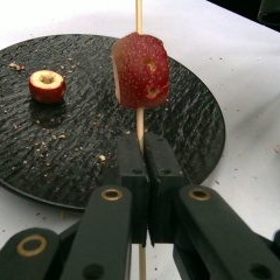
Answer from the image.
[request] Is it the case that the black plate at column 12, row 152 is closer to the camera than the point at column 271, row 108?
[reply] yes
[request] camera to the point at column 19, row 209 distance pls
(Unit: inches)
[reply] 6 inches
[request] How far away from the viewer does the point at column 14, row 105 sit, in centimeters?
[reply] 19 centimeters
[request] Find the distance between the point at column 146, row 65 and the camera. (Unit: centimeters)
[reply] 8 centimeters
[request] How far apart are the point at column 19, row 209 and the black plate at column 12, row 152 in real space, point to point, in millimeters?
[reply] 37 millimeters
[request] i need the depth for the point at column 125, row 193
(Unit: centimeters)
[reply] 7 centimeters
